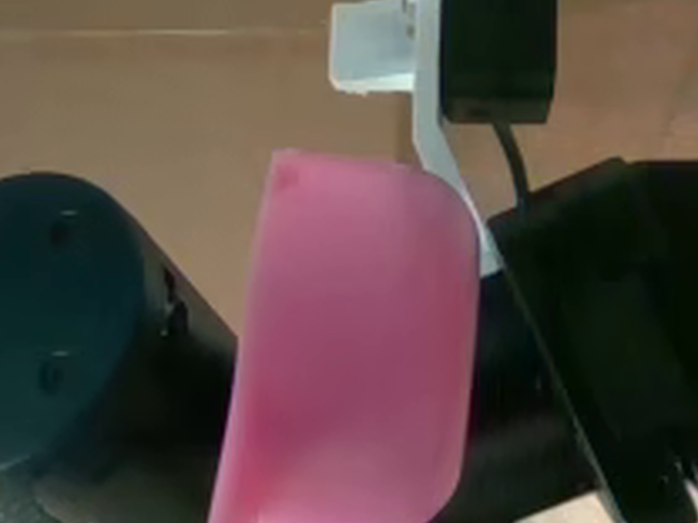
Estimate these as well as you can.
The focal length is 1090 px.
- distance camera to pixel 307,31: 1006 mm
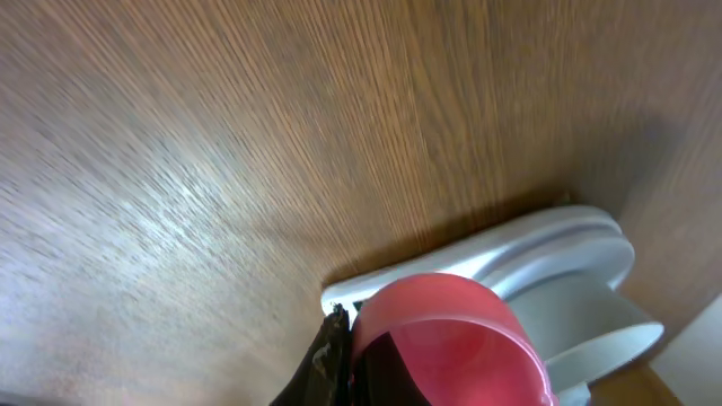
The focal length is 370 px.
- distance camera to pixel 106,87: 125 mm
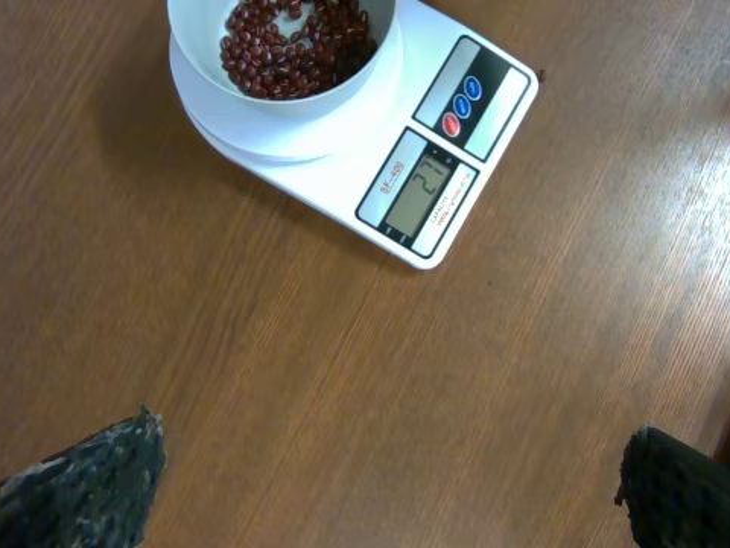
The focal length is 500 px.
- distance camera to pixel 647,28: 337 mm
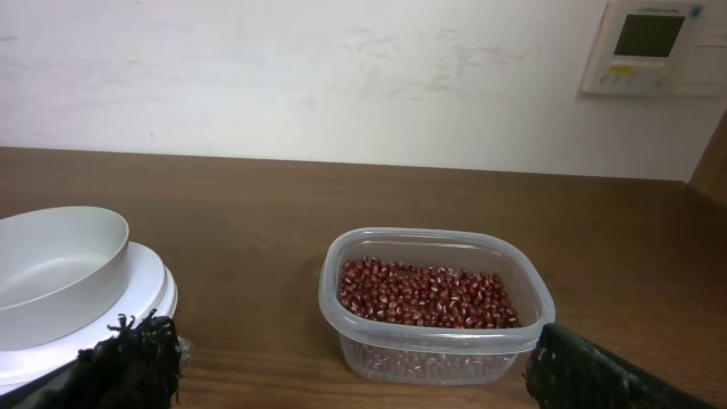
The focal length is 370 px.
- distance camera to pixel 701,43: 537 mm
